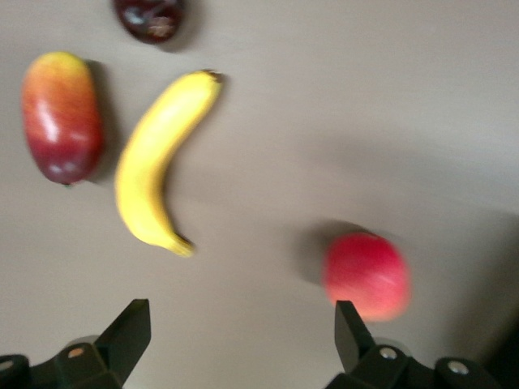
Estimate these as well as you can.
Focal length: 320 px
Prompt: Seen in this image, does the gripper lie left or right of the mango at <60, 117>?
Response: right

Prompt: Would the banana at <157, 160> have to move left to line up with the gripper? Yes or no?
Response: no

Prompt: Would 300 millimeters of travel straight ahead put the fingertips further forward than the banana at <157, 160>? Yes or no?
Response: yes

